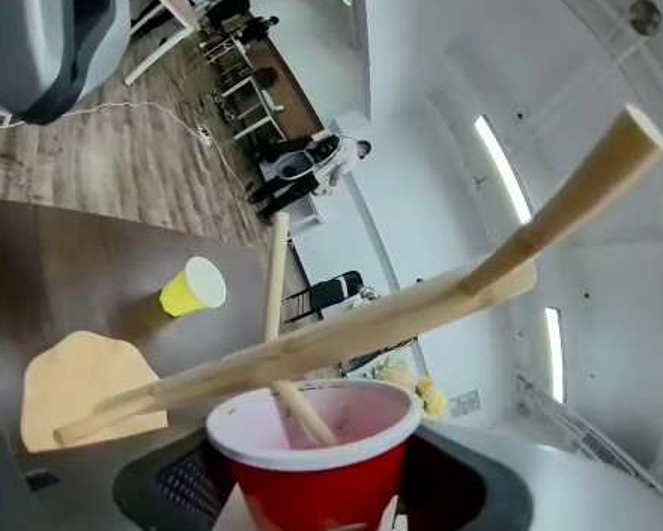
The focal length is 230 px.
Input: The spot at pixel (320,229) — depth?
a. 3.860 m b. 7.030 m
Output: a
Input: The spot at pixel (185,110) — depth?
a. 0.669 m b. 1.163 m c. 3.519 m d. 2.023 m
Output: d
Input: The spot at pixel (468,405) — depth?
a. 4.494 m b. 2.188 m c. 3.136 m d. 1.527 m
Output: c
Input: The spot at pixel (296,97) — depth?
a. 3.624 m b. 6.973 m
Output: a
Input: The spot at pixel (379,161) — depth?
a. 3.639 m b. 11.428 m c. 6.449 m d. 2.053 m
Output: a
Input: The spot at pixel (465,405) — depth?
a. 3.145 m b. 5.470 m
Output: a
